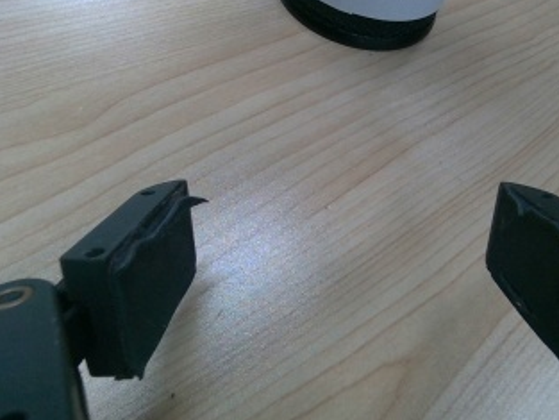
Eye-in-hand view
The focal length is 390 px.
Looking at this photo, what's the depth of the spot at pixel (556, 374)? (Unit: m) 0.116 m
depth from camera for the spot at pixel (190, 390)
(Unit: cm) 10.5 cm
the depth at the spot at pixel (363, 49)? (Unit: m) 0.174 m
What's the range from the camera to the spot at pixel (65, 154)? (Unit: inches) 5.2 in
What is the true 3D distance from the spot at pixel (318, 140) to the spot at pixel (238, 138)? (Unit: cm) 3.0 cm
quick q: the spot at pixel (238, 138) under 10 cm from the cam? No
